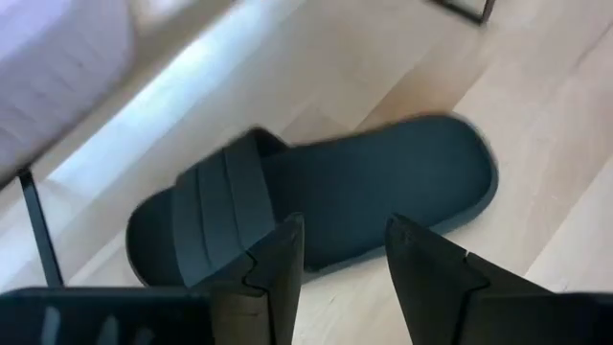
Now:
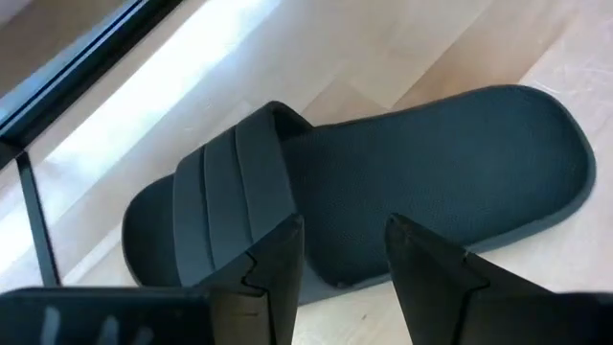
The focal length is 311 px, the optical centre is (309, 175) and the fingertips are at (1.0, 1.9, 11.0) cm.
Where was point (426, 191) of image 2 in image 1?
[378, 195]
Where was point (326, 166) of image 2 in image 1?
[298, 178]
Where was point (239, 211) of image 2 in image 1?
[229, 216]
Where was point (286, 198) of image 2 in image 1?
[267, 205]
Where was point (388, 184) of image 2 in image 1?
[348, 191]
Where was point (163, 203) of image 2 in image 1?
[163, 212]
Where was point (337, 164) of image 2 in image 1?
[307, 176]
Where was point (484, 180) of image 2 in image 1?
[421, 186]
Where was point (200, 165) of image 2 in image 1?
[196, 178]
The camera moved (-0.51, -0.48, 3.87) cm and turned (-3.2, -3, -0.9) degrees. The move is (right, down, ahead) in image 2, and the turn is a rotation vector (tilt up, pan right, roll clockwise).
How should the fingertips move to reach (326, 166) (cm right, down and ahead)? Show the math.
Same point in image 1: (298, 178)
Lens distortion: small
With the camera's turn undone = (298, 178) rotated by (3.2, 3, 0.9) degrees = (314, 161)
Disparity in x = 314 - 326 = -12 px
Pixels from centre = 314 - 309 = 5 px
Depth = (focal length * move right - pixels from centre * move ahead) / disparity = (311 * (-0.51) - 5 * 3.87) / (-12) = (-158.61 - 19.35) / (-12) = -177.96 / (-12) = 14.8 cm
Right of the camera = (x - centre x) * depth / focal length = (326 - 309) * 14.8 / 311 = 0.8 cm
Down from the camera = (y - centre y) * depth / focal length = (166 - 175) * 14.8 / 311 = -0.4 cm
From the fingertips = (right, down, depth) - fingertips = (0.8, -0.4, 14.8) - (1.0, 1.9, 11.0) = (-0.2, -2.3, 3.8) cm
Would the fingertips close on that exact spot? no
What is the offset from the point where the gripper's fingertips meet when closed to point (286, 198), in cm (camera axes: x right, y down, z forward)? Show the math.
Same point in image 1: (267, 205)
Lens distortion: small, but the shift is too small to rely on once the turn is undone
Depth ~ 12.1 cm
Right of the camera = (x - centre x) * depth / focal length = (286 - 309) * 12.1 / 311 = -0.9 cm
Down from the camera = (y - centre y) * depth / focal length = (198 - 175) * 12.1 / 311 = 0.9 cm
From the fingertips = (right, down, depth) - fingertips = (-0.9, 0.9, 12.1) - (1.0, 1.9, 11.0) = (-1.9, -1.0, 1.1) cm
Would the fingertips close on that exact spot? maybe
